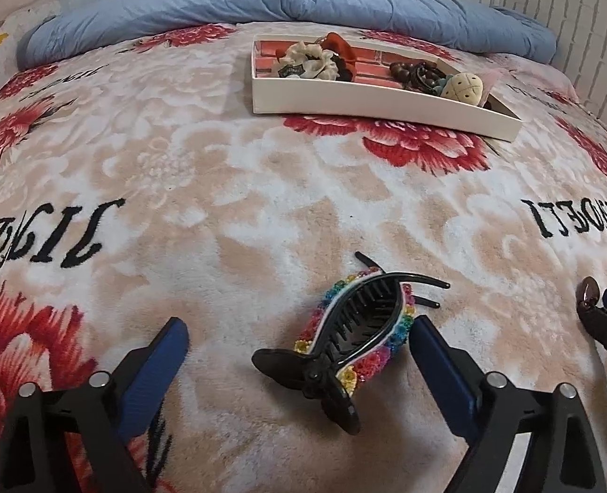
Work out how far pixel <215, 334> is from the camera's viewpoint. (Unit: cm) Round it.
Approximately 12 centimetres.
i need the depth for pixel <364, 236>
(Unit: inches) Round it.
Depth: 6 inches.
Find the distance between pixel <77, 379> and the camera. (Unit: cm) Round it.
9 centimetres.
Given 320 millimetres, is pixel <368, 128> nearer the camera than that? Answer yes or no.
yes
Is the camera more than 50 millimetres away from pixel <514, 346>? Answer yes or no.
yes
